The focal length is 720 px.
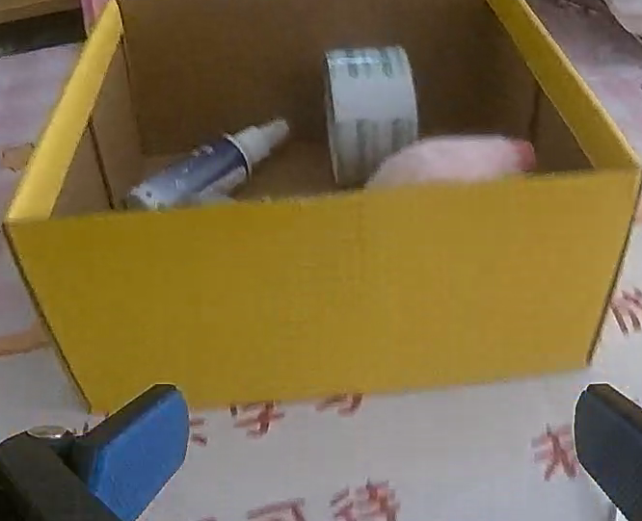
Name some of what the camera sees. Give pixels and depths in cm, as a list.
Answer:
- tape roll [371,109]: 38.0 cm
- yellow box [326,258]: 27.1 cm

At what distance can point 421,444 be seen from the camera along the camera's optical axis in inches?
12.13

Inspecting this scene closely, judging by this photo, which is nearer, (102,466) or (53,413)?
(102,466)

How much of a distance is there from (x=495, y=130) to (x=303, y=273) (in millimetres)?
201

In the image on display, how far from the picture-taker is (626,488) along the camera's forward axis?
10.5cm

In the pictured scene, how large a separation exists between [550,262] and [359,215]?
0.081m

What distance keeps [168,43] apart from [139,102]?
4.5cm

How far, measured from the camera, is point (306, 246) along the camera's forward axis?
0.267 meters

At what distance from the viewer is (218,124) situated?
0.457m

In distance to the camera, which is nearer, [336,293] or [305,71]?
[336,293]

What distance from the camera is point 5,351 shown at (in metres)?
0.360

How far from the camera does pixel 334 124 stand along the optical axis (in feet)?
1.283

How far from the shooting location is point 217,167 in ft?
1.358

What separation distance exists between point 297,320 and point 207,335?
3.9 centimetres

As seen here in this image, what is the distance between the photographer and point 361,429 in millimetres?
317

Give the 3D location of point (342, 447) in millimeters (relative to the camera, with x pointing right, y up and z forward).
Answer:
(9, -82, 310)

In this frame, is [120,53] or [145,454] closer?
[145,454]

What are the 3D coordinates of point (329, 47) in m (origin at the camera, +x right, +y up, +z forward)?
(0.004, 0.130, 0.429)
